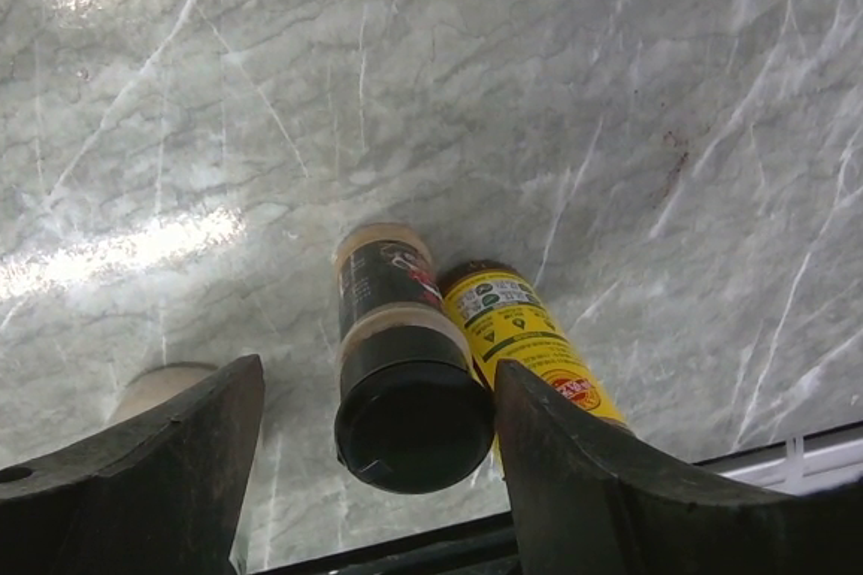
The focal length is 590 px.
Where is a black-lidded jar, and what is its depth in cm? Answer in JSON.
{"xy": [412, 421], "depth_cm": 14.0}
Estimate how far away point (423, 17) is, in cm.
20.0
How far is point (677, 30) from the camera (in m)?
0.212
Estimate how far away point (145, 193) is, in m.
0.217
